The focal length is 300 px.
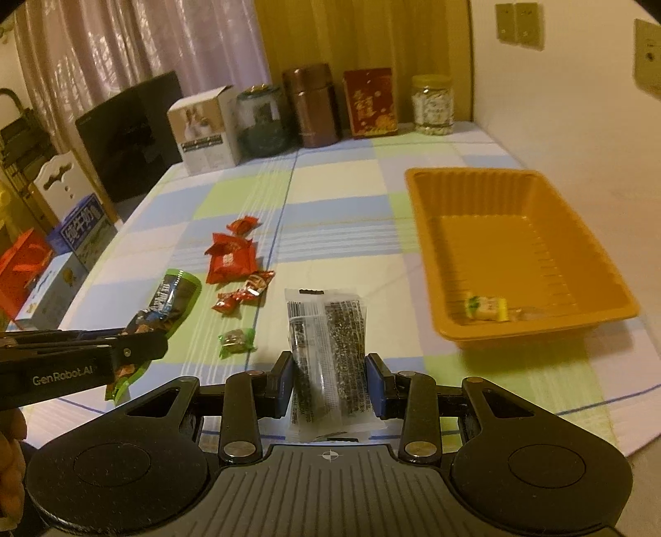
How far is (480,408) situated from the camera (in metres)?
0.070

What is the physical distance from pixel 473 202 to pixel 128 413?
0.442 metres

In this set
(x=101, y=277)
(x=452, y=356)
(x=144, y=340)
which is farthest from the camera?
(x=101, y=277)

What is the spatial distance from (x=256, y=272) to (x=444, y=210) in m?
0.268

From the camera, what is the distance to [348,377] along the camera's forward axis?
0.135 m

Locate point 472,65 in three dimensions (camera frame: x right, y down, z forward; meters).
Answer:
(0.362, -0.553, 0.570)

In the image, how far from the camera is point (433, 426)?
66 mm

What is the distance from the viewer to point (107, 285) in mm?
434

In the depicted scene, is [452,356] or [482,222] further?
[482,222]

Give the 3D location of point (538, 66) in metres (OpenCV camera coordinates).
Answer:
(0.358, -0.374, 0.332)

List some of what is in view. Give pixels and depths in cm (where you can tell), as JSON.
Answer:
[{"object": "glass jar", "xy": [432, 105]}, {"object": "brown canister", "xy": [313, 105], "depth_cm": 59.6}, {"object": "yellow-green sweet", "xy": [486, 308], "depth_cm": 27.8}, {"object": "orange tray", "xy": [533, 326], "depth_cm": 19.8}, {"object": "white box", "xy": [205, 132], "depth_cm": 59.8}, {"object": "red bag", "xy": [24, 272]}]

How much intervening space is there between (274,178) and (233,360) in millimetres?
409

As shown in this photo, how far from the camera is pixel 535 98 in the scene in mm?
381

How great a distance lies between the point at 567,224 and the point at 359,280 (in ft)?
0.893

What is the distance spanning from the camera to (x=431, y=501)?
1.67 inches

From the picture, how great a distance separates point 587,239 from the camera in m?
0.251

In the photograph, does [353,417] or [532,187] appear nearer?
[353,417]

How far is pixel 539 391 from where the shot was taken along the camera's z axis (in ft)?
0.716
